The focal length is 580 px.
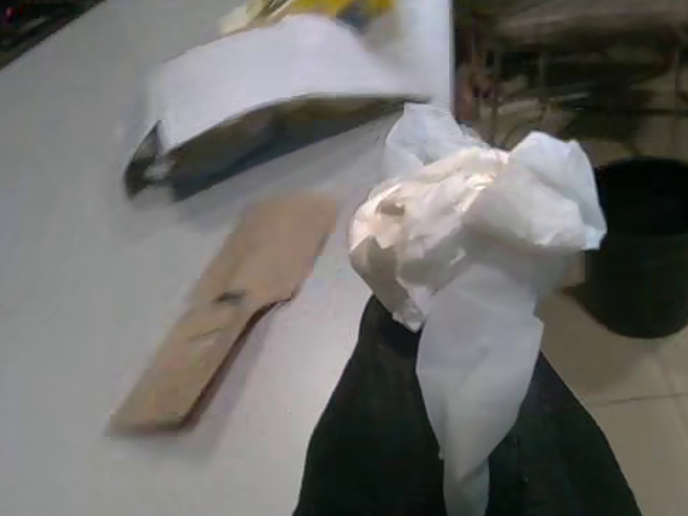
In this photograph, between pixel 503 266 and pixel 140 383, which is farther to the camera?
pixel 140 383

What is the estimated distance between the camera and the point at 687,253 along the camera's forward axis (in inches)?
32.98

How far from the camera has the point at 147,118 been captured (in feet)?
1.281

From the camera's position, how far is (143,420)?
25.0 cm

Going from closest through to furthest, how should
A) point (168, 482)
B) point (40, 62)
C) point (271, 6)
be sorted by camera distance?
1. point (168, 482)
2. point (271, 6)
3. point (40, 62)

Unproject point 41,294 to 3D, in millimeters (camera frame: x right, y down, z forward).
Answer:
(-182, 22, 359)

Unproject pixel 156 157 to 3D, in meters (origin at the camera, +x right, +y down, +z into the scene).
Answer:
(-0.124, -0.066, 0.389)

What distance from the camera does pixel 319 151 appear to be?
1.272 ft

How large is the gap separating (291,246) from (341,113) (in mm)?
141

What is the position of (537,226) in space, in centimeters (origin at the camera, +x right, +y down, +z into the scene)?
(2.2, -0.4, 6.5)

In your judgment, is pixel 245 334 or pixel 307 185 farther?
pixel 307 185

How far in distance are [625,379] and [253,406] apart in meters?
0.869

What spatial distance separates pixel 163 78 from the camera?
1.368 feet

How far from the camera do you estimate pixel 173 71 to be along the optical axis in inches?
16.46

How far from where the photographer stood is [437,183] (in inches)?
2.91

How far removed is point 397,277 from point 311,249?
23.9 centimetres

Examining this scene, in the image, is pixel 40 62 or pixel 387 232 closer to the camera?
pixel 387 232

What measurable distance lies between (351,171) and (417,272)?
0.965 feet

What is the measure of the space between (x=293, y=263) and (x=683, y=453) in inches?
31.86

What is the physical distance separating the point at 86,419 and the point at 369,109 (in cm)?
26.3

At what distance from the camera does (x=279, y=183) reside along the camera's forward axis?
14.66 inches

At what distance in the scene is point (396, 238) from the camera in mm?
72

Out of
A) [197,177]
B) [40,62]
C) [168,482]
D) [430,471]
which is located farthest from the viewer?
[40,62]
